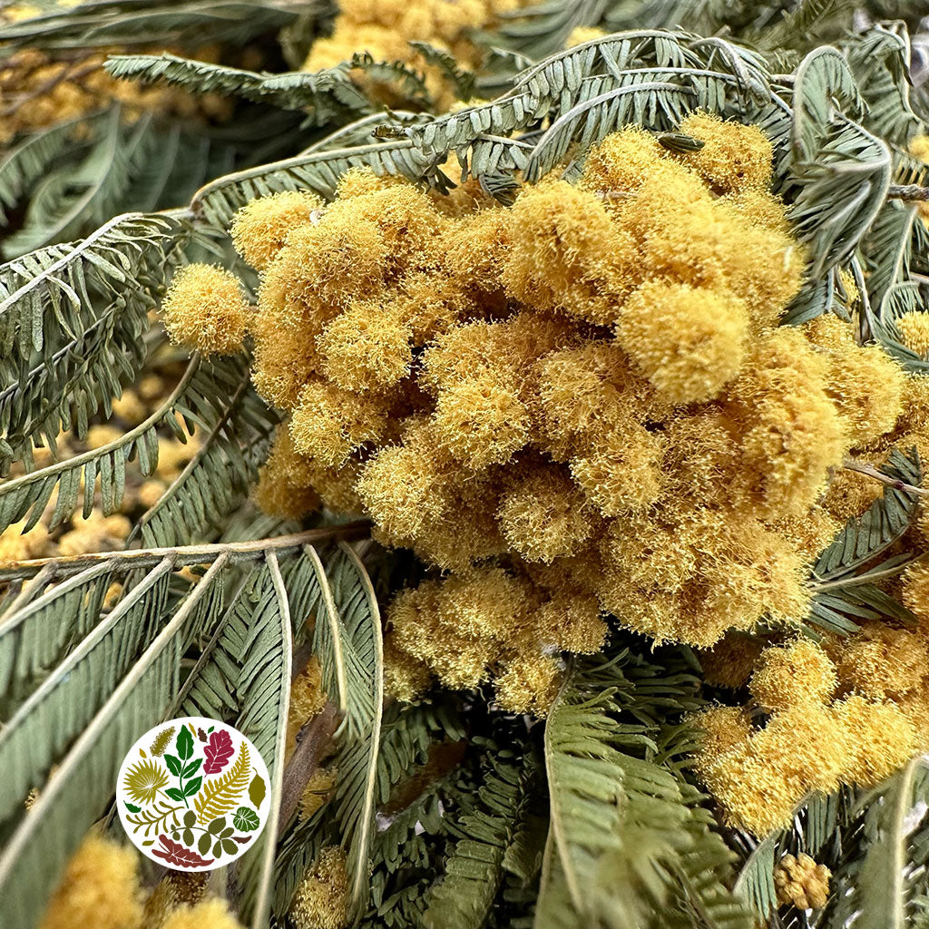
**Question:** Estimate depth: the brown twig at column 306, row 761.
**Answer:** about 8.5 cm

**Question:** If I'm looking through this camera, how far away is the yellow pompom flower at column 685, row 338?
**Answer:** about 6.7 cm

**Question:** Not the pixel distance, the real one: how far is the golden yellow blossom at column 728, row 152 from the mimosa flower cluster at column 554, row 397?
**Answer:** about 2.4 cm

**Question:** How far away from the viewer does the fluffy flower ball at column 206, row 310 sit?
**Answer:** about 8.6 cm

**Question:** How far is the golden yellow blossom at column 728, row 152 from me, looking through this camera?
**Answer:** about 7.9 cm

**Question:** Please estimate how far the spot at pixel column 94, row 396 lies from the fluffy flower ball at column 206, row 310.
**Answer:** about 1.4 cm

